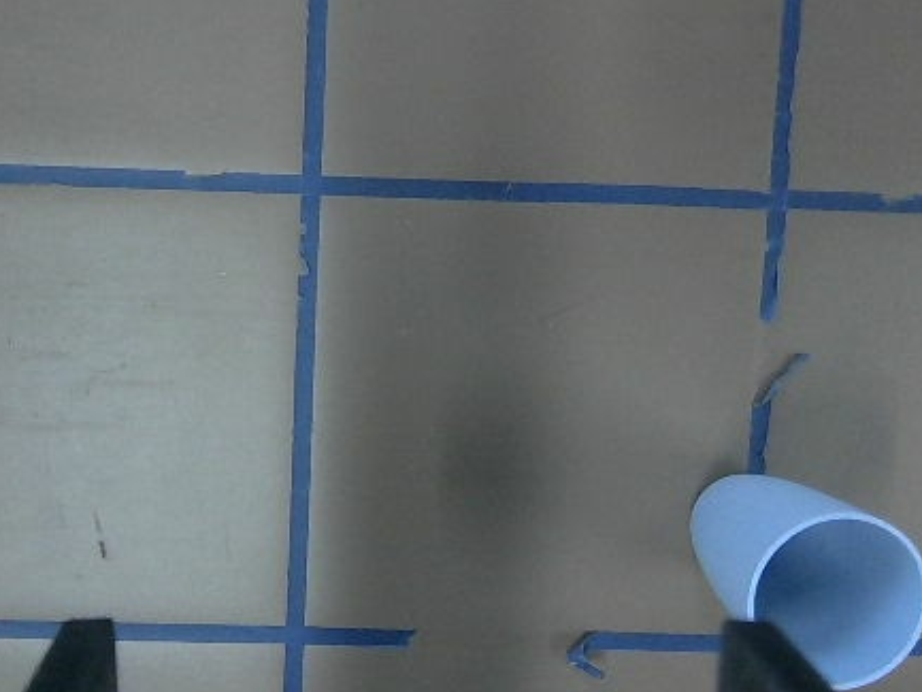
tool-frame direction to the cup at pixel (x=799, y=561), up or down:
down
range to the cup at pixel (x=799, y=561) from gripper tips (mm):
424
